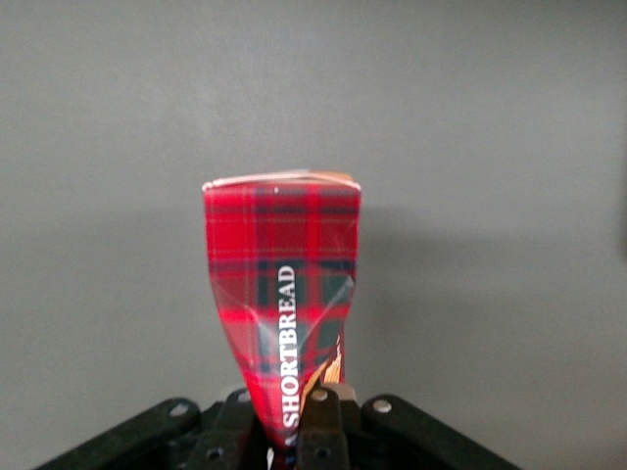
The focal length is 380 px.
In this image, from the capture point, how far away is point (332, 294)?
0.385 ft

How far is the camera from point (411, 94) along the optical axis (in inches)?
13.26

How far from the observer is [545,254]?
366 millimetres

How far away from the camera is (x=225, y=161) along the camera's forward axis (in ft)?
1.134

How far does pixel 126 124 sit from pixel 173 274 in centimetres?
14.3

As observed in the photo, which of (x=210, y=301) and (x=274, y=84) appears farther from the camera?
(x=210, y=301)

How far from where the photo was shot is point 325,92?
0.336 metres

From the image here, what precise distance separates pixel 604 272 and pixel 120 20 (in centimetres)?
50.4

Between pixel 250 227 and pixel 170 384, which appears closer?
pixel 250 227

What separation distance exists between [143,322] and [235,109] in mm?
225

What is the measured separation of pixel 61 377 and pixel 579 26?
589mm

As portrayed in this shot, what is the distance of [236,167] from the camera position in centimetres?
34.7

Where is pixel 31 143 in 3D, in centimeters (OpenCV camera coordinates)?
(-25.6, -8.7, 34.0)

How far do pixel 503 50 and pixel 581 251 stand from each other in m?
0.204

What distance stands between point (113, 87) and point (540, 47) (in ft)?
1.237

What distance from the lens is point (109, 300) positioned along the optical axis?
36.9 cm

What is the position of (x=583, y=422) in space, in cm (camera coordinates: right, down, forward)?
(28.4, 19.4, 40.2)

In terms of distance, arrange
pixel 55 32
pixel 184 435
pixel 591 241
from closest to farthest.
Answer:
pixel 184 435, pixel 55 32, pixel 591 241

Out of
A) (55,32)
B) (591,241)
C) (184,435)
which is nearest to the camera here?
(184,435)

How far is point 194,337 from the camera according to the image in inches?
14.86

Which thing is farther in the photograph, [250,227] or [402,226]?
[402,226]

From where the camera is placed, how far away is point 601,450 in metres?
0.408

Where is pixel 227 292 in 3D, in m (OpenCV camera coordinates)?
(-0.026, 0.015, 0.113)
